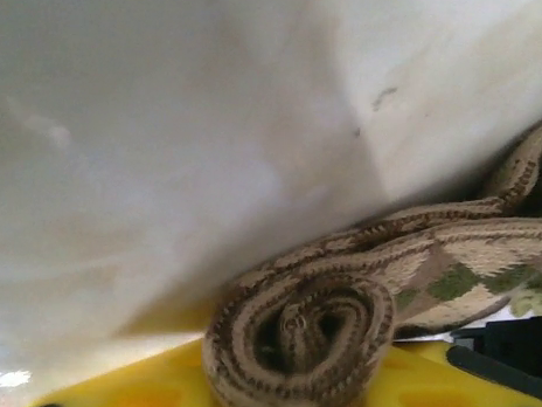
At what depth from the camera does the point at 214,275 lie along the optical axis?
7.3 cm

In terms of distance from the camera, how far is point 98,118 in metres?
0.04

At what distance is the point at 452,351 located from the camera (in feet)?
0.40

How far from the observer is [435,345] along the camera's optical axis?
0.12 meters

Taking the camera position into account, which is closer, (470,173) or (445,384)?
(445,384)

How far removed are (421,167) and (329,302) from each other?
28 mm

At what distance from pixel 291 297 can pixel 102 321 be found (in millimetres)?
29

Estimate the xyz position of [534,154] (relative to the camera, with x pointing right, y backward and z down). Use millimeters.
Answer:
(51, -87, -9)

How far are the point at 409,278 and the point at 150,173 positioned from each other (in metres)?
0.06

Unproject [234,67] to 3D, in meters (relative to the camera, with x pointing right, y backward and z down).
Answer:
(-0.003, -0.043, -0.013)

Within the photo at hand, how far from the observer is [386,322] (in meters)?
0.07

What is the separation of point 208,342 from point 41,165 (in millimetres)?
40

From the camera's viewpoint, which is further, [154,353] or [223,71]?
[154,353]

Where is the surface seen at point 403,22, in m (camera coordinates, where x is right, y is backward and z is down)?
(0.014, -0.049, -0.020)

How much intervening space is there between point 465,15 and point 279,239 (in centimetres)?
4.1

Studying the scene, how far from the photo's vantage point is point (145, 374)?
0.07 meters

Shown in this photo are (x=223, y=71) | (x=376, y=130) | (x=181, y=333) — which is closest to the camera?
(x=223, y=71)

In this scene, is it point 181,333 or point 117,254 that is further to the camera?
point 181,333

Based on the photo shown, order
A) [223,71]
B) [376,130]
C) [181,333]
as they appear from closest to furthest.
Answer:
1. [223,71]
2. [376,130]
3. [181,333]

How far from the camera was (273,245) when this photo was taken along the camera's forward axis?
0.07 m

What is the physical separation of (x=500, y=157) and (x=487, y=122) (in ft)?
0.06

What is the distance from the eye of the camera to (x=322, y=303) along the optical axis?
0.243 feet

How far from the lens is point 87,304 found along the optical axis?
6.1 cm
